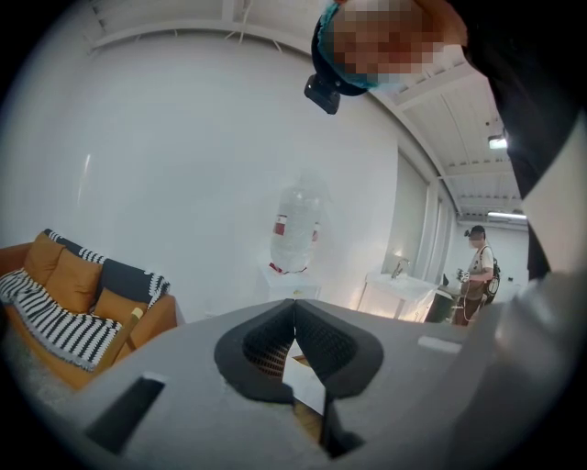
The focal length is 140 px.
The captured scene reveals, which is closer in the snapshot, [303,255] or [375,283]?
[303,255]

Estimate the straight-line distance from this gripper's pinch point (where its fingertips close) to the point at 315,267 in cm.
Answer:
94.3

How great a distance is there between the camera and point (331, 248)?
105.1 cm

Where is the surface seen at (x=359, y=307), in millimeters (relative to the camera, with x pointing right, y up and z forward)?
(694, -804, 1279)

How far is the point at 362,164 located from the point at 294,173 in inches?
27.11

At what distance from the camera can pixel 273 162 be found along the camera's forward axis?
838 millimetres

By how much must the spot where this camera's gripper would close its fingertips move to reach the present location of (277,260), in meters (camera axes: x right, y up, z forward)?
(-0.090, -0.092, 0.594)

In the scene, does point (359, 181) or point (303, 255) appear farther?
point (359, 181)

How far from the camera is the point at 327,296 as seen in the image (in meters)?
1.093

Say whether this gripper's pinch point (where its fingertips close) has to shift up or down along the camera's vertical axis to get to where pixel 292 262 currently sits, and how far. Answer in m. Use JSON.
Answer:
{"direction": "down", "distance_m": 0.101}

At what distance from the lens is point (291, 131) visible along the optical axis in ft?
2.797

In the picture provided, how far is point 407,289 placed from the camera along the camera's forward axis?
1112mm

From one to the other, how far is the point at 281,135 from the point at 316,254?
0.884 m

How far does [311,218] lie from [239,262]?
1.688ft

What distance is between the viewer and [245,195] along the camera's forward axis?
80.1cm

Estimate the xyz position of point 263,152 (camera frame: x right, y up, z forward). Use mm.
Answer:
(-190, 509, 810)

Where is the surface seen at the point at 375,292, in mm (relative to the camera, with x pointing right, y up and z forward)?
(786, -578, 1152)

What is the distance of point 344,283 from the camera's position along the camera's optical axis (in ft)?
3.772

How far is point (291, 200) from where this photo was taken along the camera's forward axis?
2.248 feet

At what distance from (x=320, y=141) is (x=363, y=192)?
1.874 feet

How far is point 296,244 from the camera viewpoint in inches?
26.30

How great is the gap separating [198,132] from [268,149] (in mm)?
465

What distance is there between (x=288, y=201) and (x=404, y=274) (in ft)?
6.600

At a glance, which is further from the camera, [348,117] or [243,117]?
[348,117]

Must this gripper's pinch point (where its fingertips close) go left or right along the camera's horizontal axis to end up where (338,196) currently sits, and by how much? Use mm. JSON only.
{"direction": "right", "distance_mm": 347}
